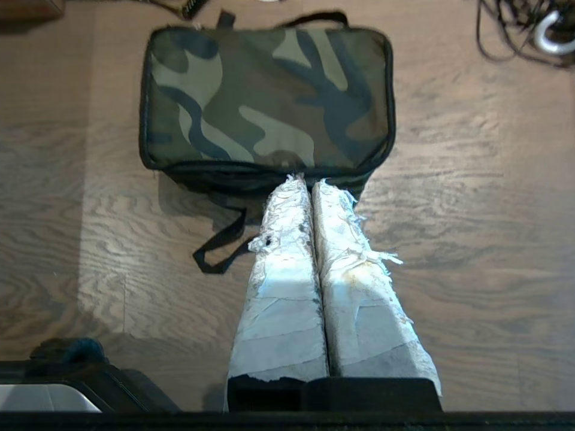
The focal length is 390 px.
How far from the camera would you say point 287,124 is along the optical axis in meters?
0.48

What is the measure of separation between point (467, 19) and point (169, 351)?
0.75 metres

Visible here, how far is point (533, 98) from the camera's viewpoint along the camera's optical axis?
2.130 feet

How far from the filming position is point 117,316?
616mm

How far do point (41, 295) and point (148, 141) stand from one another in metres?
0.36

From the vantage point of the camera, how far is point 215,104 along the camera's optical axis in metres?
0.48

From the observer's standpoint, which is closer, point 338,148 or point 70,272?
point 338,148

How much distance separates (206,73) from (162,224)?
0.880 feet

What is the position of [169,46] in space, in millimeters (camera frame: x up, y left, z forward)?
(214, 150, 488)

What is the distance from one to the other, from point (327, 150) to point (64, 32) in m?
0.56

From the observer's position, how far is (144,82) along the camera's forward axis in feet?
1.58

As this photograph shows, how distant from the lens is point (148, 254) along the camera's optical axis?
2.064 ft

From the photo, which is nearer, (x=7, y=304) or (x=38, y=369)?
(x=38, y=369)

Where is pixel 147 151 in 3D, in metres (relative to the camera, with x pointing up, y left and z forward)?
(0.078, 0.172, 0.471)

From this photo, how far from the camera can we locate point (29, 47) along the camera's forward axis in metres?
0.68

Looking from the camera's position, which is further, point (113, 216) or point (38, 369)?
point (113, 216)

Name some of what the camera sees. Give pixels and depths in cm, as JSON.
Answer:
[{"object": "bag", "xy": [269, 99], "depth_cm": 47.9}]

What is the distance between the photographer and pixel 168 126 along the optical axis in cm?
47.2
